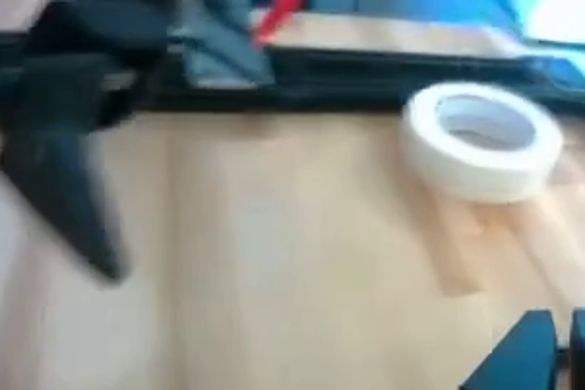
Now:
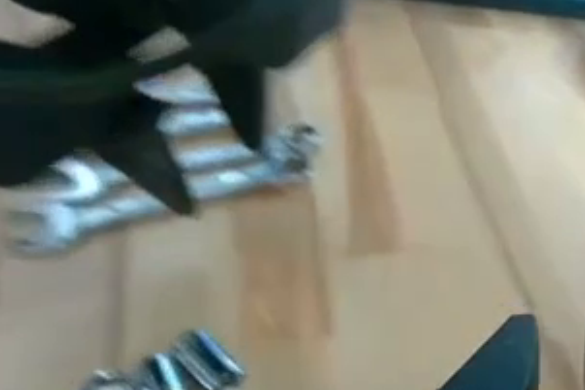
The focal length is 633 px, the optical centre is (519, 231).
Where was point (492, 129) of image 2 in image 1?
[232, 279]
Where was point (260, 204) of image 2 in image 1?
out of view
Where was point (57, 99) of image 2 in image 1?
out of view
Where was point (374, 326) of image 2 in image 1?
out of view
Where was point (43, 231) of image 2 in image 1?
out of view
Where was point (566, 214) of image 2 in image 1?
out of view
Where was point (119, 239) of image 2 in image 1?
out of view
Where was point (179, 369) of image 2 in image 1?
out of view
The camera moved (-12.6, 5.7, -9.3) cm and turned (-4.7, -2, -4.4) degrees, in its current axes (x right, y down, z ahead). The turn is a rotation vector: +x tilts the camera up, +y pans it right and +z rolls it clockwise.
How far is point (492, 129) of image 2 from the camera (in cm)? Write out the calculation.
In image 1: (232, 279)
Lens distortion: small
Without the rotation = (232, 279) rotated by (4.7, 2, 4.4) degrees = (258, 206)
Parallax in x = 258 − 492 = -234 px
Pixels from centre = 258 − 519 = -261 px
Depth = (focal length × move right − pixels from centre × move ahead) / parallax = (633 × (-12.6) − (-261) × (-9.3)) / (-234) = (-7975.8 − 2427.3) / (-234) = -10403.1 / (-234) = 44.5 cm
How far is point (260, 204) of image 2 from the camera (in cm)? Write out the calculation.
In image 1: out of view, so can't triangulate
Estimated depth ≈ 33.1 cm
